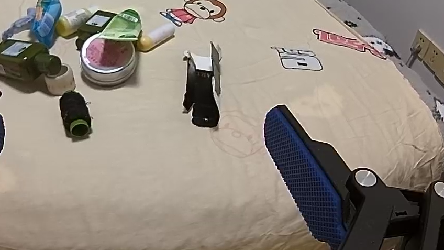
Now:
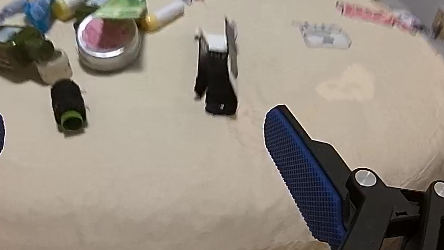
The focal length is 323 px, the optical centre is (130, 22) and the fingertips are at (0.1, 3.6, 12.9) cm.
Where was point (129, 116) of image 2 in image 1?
[127, 124]
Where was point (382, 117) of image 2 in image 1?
[347, 132]
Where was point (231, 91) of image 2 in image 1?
[215, 107]
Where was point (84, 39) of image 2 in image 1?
[88, 57]
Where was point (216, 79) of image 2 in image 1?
[202, 95]
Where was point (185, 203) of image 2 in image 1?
[178, 197]
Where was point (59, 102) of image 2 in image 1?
[68, 111]
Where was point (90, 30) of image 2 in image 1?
[93, 49]
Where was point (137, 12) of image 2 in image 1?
[135, 35]
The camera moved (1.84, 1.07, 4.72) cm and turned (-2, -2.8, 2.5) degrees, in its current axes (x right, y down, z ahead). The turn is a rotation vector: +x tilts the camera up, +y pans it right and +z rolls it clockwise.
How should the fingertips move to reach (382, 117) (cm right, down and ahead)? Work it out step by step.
Match in image 1: (347, 132)
Lens distortion: too large to triangulate
Depth ≈ 22.8 cm
Right of the camera ≈ 24.1 cm
Down from the camera ≈ 9.1 cm
Offset = (right, down, depth) − fingertips = (24.1, 9.1, 22.8) − (0.1, 3.6, 12.9) = (24.0, 5.5, 9.9) cm
If I closed now, would that point be between the fingertips? no
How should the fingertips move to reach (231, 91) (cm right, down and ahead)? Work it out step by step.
Match in image 1: (215, 107)
Lens distortion: small
Corrected for the turn = (215, 107) rotated by (2, 2.8, -2.5) degrees = (235, 92)
Disparity in x = 235 − 231 = 4 px, too small to triangulate
Depth ≈ 27.3 cm
Right of the camera ≈ 9.0 cm
Down from the camera ≈ 6.2 cm
Offset = (right, down, depth) − fingertips = (9.0, 6.2, 27.3) − (0.1, 3.6, 12.9) = (8.9, 2.6, 14.4) cm
If I closed now, would that point be between the fingertips? no
